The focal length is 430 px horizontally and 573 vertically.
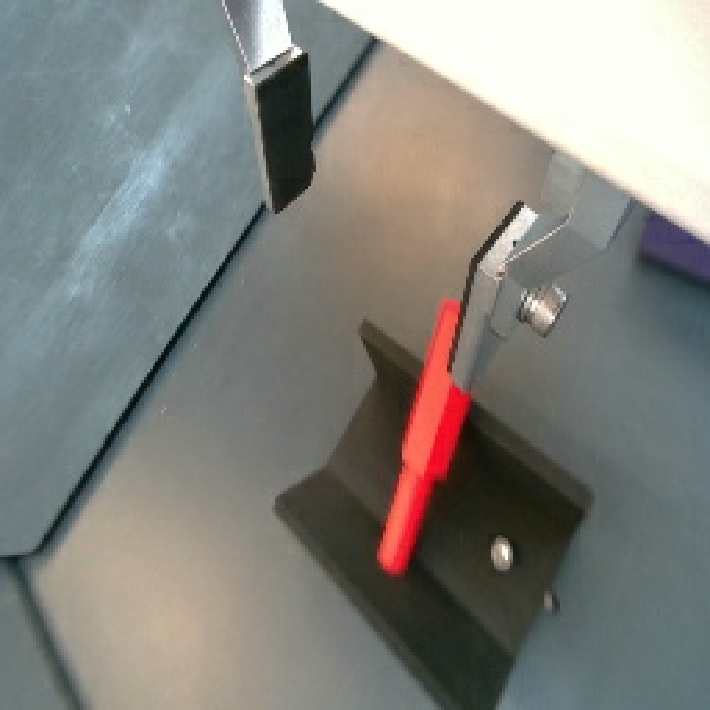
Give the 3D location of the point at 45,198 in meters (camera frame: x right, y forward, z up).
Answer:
(-0.206, 0.293, 0.080)

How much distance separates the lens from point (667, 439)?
0.209 meters

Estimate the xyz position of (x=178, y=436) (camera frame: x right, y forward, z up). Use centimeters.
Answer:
(-11.6, 29.8, -4.3)

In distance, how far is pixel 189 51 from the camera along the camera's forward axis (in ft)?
1.046

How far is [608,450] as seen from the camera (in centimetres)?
21.5

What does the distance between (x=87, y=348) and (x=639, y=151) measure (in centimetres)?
33.2

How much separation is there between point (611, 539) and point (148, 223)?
0.321m

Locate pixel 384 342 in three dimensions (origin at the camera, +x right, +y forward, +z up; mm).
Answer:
(19, 217, 4)

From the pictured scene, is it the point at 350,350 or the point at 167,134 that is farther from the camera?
the point at 167,134

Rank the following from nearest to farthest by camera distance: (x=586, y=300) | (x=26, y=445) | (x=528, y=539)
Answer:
(x=528, y=539), (x=586, y=300), (x=26, y=445)

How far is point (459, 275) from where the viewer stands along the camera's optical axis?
27.2 centimetres

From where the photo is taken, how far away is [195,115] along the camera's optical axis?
32.0 cm

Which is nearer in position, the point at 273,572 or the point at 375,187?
the point at 273,572

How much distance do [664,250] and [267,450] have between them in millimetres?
239

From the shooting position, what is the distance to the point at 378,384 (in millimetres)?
257

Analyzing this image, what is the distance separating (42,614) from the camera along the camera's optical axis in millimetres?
284

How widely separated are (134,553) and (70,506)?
68 mm

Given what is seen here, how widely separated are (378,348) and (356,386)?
0.056m

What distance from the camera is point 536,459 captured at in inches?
7.02

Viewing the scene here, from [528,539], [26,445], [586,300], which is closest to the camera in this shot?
[528,539]

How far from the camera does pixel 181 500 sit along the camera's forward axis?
11.05 inches

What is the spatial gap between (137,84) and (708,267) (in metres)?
0.364

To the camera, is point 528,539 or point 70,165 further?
point 70,165
